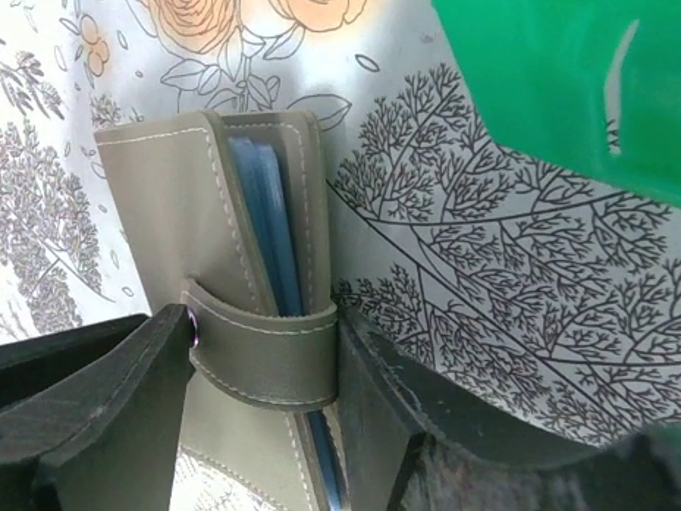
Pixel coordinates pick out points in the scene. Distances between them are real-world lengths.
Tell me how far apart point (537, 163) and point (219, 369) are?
79 mm

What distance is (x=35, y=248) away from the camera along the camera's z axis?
257 mm

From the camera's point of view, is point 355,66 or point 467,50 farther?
point 355,66

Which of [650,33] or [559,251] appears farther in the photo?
[559,251]

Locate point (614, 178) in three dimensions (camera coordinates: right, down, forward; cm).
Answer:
(2.9, -0.8, 7.2)

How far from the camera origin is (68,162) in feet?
0.70

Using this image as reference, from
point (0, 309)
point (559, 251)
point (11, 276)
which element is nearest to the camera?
point (559, 251)

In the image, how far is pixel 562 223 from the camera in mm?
113

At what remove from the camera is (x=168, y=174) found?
0.466ft

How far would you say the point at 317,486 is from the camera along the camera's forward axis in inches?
5.91

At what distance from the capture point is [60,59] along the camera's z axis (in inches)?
7.72

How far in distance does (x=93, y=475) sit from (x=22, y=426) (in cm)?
1.4

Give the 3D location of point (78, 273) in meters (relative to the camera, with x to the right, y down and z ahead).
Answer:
(-0.103, 0.007, 0.238)

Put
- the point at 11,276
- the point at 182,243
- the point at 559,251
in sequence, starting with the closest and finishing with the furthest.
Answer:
the point at 559,251 < the point at 182,243 < the point at 11,276

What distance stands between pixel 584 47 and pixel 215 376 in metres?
0.11

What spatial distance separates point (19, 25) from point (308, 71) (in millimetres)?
132

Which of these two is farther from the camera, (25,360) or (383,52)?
(25,360)

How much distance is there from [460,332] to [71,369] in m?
0.10

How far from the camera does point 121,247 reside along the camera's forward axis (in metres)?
0.21

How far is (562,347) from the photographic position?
0.12 m

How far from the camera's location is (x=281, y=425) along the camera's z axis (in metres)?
0.15

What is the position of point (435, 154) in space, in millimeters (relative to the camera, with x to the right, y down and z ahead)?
(18, -19, 123)

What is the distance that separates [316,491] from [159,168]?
84 mm
